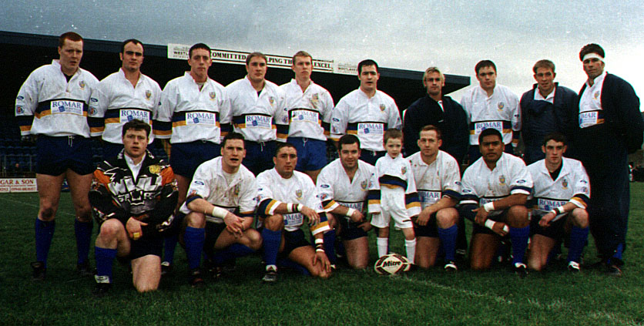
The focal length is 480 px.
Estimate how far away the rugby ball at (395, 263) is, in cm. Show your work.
Edges: (374, 264), (411, 264)
Real size: about 33.2 cm
Size in the image = 411 - 374 = 37 px
Depth = focal length * real size / size in the image = 480 * 33.2 / 37 = 430.7 cm
